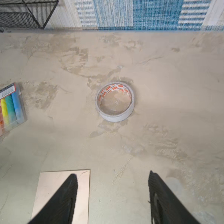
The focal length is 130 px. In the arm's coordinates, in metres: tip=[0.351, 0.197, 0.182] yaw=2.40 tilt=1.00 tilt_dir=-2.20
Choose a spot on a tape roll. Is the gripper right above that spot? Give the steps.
Tape roll: pixel (115, 101)
Going straight down, the gripper lands at: (127, 185)
Gap right in the image ≈ -0.019 m
Gap up in the image ≈ 0.171 m
Image right, in the arm's axes = (cos(yaw), sin(yaw)) = (cos(2.40), sin(2.40)) = (-0.737, 0.675)
Image up, in the arm's axes = (-sin(yaw), cos(yaw)) = (-0.675, -0.737)
Move = gap right · image right + gap up · image up = -0.019 · (-0.737, 0.675) + 0.171 · (-0.675, -0.737) = (-0.101, -0.139) m
Target = tip + move = (0.351, 0.197) + (-0.101, -0.139) = (0.250, 0.058) m
Length of the move = √((-0.101)² + (-0.139)²) = 0.172 m
Lined up (within 0.02 m)? 0.172 ≥ 0.02, so no
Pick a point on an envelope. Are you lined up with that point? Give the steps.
Envelope: pixel (50, 184)
Going straight down, the gripper lands at: (127, 185)
Gap right in the image ≈ -0.155 m
Gap up in the image ≈ 0.003 m
Image right, in the arm's axes = (cos(yaw), sin(yaw)) = (cos(2.40), sin(2.40)) = (-0.737, 0.675)
Image up, in the arm's axes = (-sin(yaw), cos(yaw)) = (-0.675, -0.737)
Move = gap right · image right + gap up · image up = -0.155 · (-0.737, 0.675) + 0.003 · (-0.675, -0.737) = (0.112, -0.107) m
Target = tip + move = (0.351, 0.197) + (0.112, -0.107) = (0.463, 0.090) m
Length of the move = √(0.112² + (-0.107)²) = 0.155 m
Lined up (within 0.02 m)? 0.155 ≥ 0.02, so no
